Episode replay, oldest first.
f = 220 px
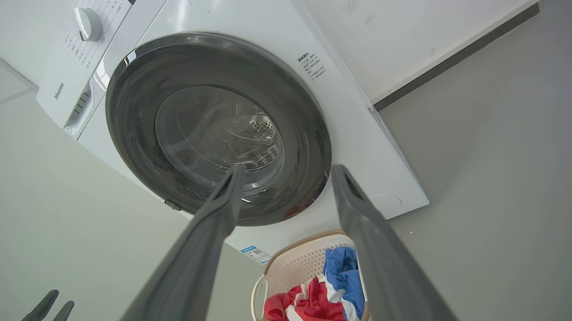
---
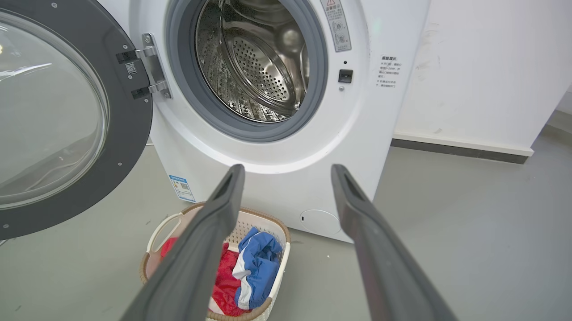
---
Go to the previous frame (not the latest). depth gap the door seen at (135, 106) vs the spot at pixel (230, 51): 4 inches.
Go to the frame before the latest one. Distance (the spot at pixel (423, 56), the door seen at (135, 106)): 41 inches.
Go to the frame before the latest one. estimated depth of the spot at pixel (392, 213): 24 inches.
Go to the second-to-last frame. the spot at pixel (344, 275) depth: 19 inches.
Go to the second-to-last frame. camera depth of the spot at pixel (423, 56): 35 inches.
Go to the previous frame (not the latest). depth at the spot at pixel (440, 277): 19 inches.
